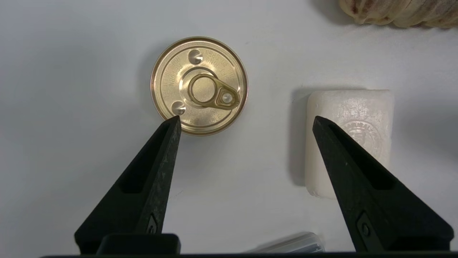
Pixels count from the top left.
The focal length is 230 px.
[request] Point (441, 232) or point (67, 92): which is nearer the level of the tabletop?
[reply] Point (67, 92) is lower.
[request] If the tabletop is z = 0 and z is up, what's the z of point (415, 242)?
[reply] It's 0.140 meters up.
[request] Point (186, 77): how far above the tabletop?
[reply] It's 0.035 meters up.
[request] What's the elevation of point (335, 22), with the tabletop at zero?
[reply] It's 0.000 meters up.
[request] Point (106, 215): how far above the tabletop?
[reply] Its height is 0.135 meters.
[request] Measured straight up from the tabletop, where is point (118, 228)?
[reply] It's 0.138 meters up.
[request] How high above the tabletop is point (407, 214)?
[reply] It's 0.134 meters up.
